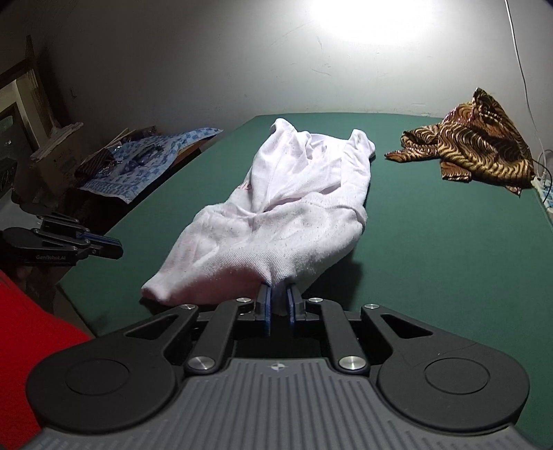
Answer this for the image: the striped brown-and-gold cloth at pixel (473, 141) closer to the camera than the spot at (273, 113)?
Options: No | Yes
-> Yes
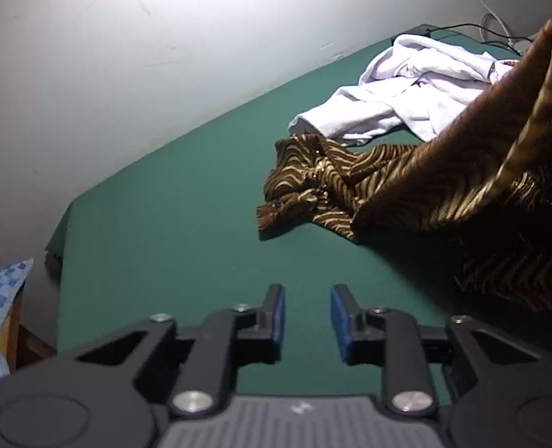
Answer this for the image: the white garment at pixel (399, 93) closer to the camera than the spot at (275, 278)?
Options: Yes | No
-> No
